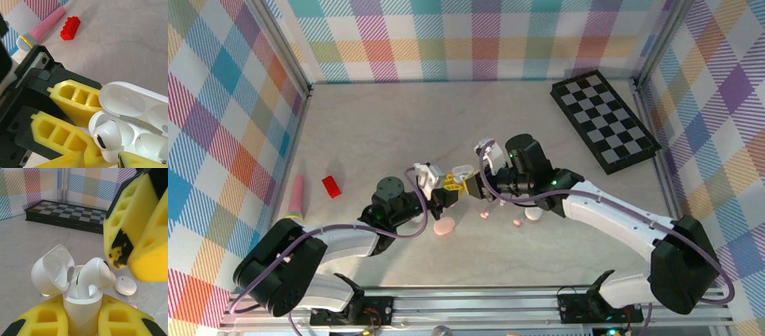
Question: What is the two-direction offset between the gripper axis and the open white charging case at [150, 120]?
(1) 29 millimeters to the left, 12 millimeters up
(2) 29 millimeters to the right, 12 millimeters up
Answer: 2

Question: How far ahead of the fingertips is the open white charging case at [150, 120], measured along the gripper's pointing direction in millimetres? A rough figure will do.
Answer: 20 millimeters.

